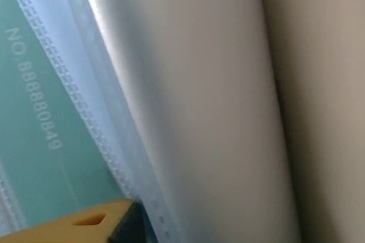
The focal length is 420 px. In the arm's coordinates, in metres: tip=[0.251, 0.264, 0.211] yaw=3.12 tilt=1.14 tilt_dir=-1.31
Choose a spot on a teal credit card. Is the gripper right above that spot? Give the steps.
Teal credit card: pixel (3, 121)
Going straight down, the gripper lands at: (232, 218)
Gap right in the picture ≈ -0.036 m
Gap up in the picture ≈ 0.017 m
Picture right, in the arm's axes = (cos(yaw), sin(yaw)) = (cos(3.12), sin(3.12)) = (-1.000, 0.022)
Picture up, in the arm's axes = (-sin(yaw), cos(yaw)) = (-0.022, -1.000)
Move = gap right * picture right + gap up * picture up = -0.036 * (-1.000, 0.022) + 0.017 * (-0.022, -1.000) = (0.036, -0.018) m
Target = tip + move = (0.251, 0.264) + (0.036, -0.018) = (0.287, 0.246) m
Distance to move = sqrt(0.036^2 + (-0.018)^2) = 0.040 m
Lined up (within 0.02 m)? 0.040 >= 0.02, so no
